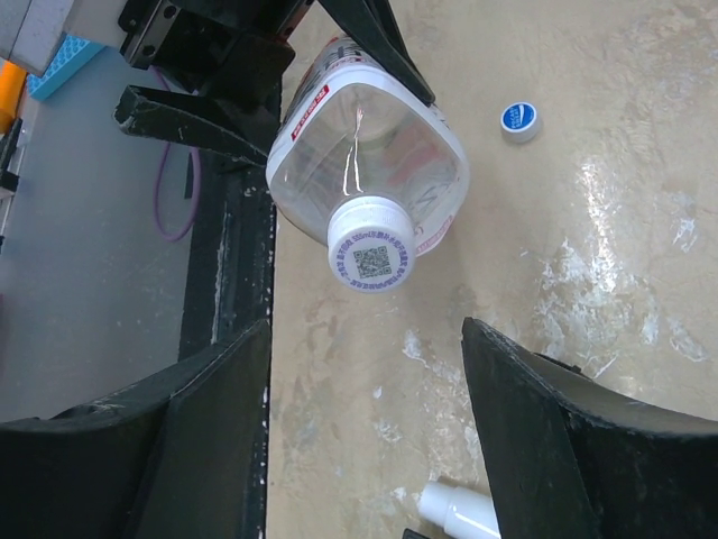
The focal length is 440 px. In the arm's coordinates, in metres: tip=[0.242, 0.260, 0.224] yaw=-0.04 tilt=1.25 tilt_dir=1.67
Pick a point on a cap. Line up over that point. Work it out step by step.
Cap: at (371, 258)
Where the gripper would land: (479, 387)
Offset right in the picture ≈ 0.008 m, after correcting for the viewing angle (in raw pixels, the point is left of the landing spot)
Offset up in the picture ≈ 0.020 m
Picture right, in the arm's axes = (cos(yaw), sin(yaw)) = (cos(-0.04), sin(-0.04)) = (0.999, -0.040)
Picture up, in the arm's axes = (-sin(yaw), cos(yaw)) = (0.040, 0.999)
Move = offset right × picture right + offset up × picture up = 0.008 × (0.999, -0.040) + 0.020 × (0.040, 0.999) = (0.009, 0.020) m
New position = tip + move = (0.242, 0.260) + (0.009, 0.020) = (0.251, 0.280) m
Distance to move = √(0.009² + 0.020²) = 0.022 m
Lined up before the move (within 0.02 m)? 0.022 ≥ 0.02, so no
